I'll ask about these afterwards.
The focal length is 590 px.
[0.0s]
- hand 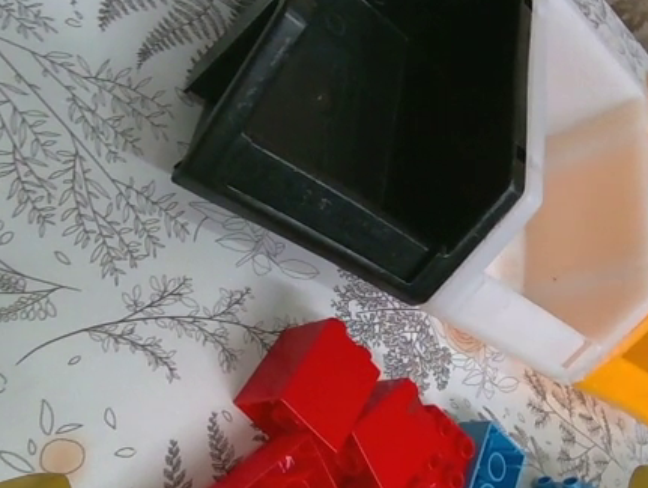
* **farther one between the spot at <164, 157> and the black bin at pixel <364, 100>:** The black bin at pixel <364, 100>
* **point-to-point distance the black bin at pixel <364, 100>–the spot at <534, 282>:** 15 centimetres
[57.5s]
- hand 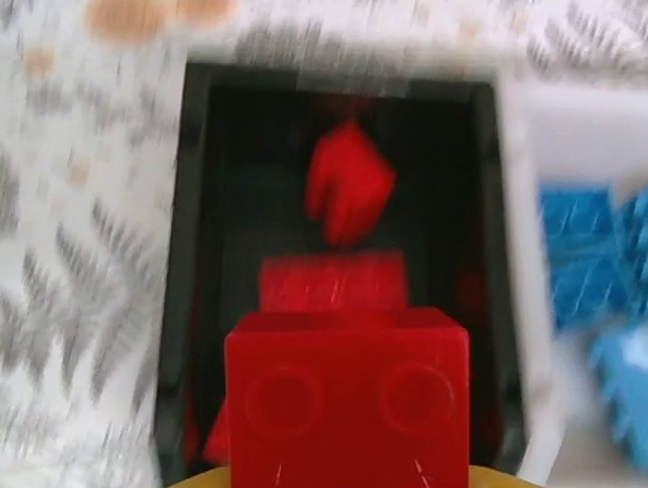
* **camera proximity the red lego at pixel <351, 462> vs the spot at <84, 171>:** The red lego at pixel <351, 462>
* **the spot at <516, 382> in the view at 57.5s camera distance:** 19 centimetres
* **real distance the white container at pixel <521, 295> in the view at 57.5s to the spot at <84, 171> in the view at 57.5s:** 21 centimetres
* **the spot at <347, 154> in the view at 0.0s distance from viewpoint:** 29 centimetres
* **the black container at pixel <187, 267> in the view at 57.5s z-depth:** 20 centimetres
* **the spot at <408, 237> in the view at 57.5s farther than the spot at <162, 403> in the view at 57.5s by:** 11 centimetres
